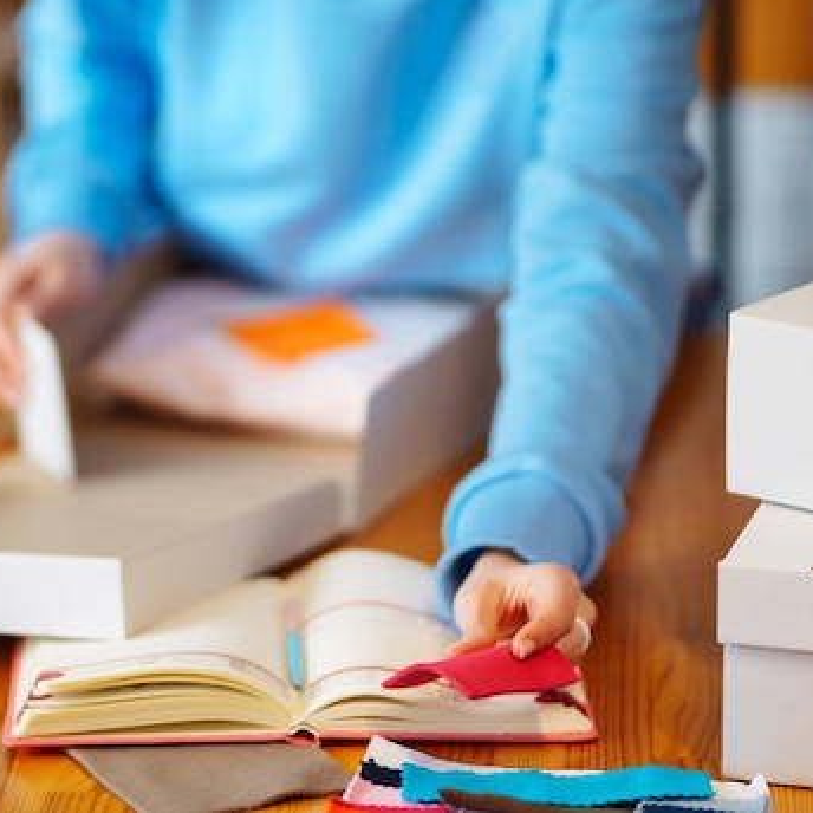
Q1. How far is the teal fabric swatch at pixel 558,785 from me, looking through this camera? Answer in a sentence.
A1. The depth is 1.54 meters.

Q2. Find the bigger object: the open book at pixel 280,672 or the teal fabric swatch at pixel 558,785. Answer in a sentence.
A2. The open book is bigger.

